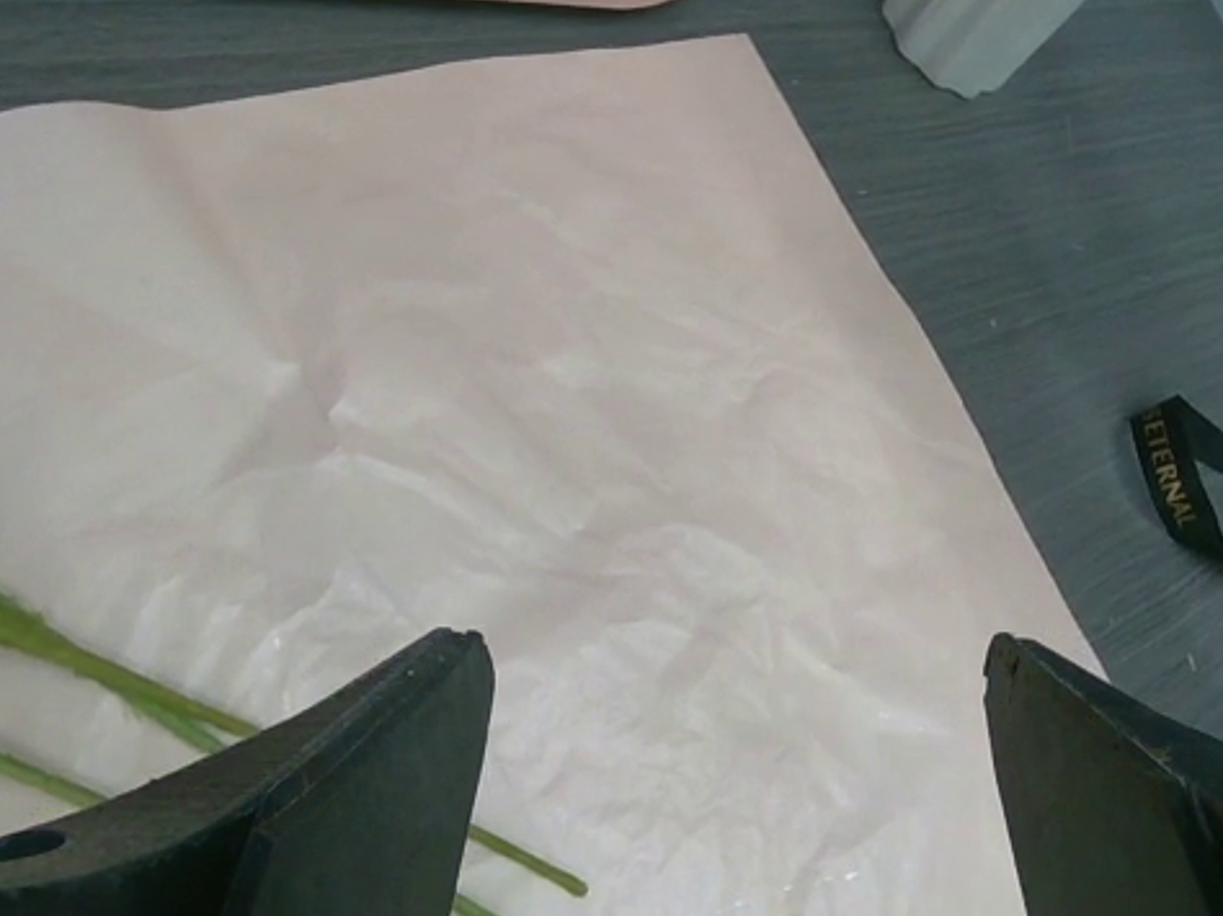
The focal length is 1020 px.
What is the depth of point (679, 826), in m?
0.345
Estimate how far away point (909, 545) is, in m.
0.433
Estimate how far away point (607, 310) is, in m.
0.397
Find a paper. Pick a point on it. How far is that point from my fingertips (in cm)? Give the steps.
Where the fingertips would meet: at (735, 653), depth ≈ 14.9 cm
Paper: at (535, 354), depth ≈ 37.6 cm
Forward = object depth − fingertip depth = 37.6 − 14.9 = 22.7 cm
Right of the fingertips ≈ -8.0 cm
Down from the fingertips ≈ -8.3 cm
Straight-line distance = √(forward² + right² + down²) = √(22.7² + (-8.0)² + (-8.3)²) = 25.5 cm
